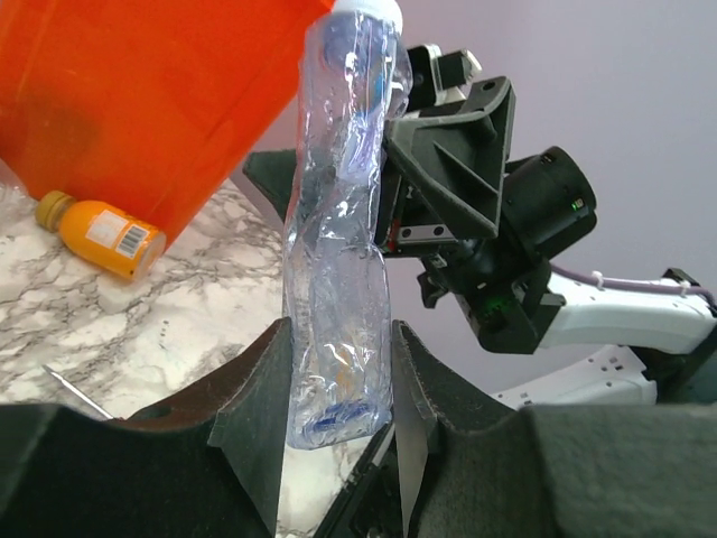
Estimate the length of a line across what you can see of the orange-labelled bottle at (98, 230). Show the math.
Physical size ~ 6.0 cm
Edge pixels: (85, 258), (111, 206)
Apparent size = sqrt((111 - 85)**2 + (258 - 206)**2) = 58 px
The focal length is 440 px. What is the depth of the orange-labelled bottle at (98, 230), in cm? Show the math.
Depth = focal length * physical size / apparent size = 440 * 6.0 / 58 = 45.5 cm
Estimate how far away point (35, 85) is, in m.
0.412
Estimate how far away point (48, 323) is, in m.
0.394
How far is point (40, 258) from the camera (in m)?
0.435
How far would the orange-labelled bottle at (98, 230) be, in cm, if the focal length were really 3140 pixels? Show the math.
Depth = focal length * physical size / apparent size = 3140 * 6.0 / 58 = 324.8 cm
